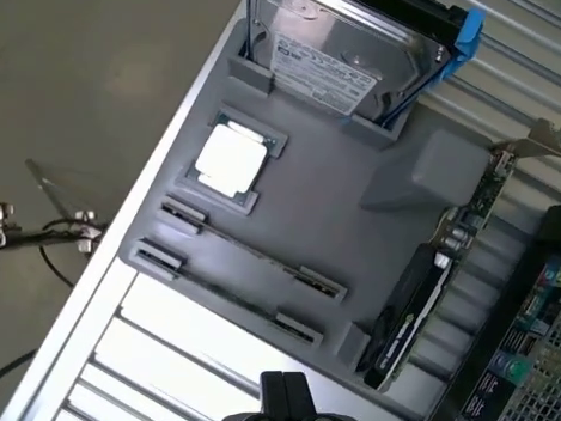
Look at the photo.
The depth offset of the grey tray at (342,174) relative to the blue caddy at (342,37) is 12.1 centimetres.
From the lens, the expansion card at (426,278) is about 27.7 centimetres away.
The distance from the camera to the loose CPU at (232,160) is 33.6 centimetres.
The straight-line distance between the blue caddy at (342,37) and the loose CPU at (232,160) is 13.1 centimetres.
The point at (147,272) sits deeper in the scene than the point at (543,128), by 10.9 centimetres.
The camera sees the point at (194,170) at a depth of 33.8 centimetres.
In this image, the depth of the point at (30,159) is roughly 115.6 centimetres.
The depth of the point at (8,86) is 116.8 centimetres.
